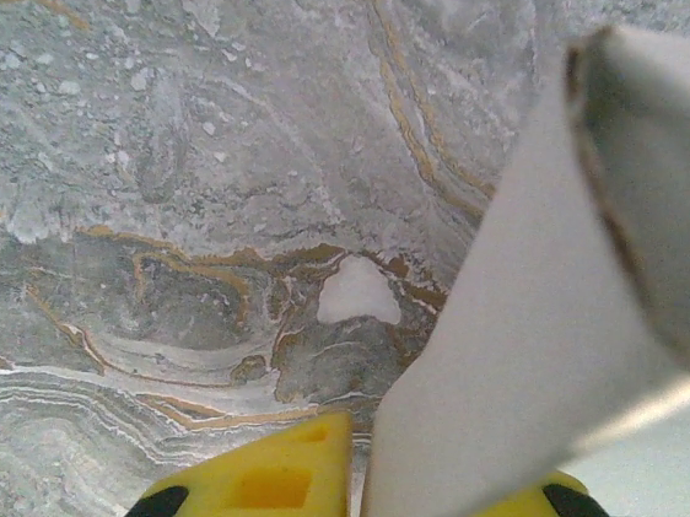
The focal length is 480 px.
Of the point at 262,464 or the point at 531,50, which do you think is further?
the point at 531,50

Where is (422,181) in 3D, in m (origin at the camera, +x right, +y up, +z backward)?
(0.020, 0.019, -0.121)

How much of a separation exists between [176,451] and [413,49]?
0.385ft

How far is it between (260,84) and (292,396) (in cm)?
7.8

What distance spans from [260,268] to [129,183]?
36 mm

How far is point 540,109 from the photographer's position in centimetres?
11.9

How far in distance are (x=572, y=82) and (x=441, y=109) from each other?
0.034 metres

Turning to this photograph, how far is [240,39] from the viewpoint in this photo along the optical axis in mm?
111

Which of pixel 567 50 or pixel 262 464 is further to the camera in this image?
pixel 567 50

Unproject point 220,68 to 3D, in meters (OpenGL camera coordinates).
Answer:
(-0.029, 0.044, -0.112)

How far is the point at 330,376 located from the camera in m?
0.126

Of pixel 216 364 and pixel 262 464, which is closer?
pixel 262 464

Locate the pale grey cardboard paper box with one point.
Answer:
[534, 367]

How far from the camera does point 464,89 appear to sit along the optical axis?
11.8 cm

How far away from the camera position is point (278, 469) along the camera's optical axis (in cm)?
7.1

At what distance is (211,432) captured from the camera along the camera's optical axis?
4.93 inches

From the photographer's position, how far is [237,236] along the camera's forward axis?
4.65 inches

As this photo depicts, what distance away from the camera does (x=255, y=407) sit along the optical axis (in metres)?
0.125
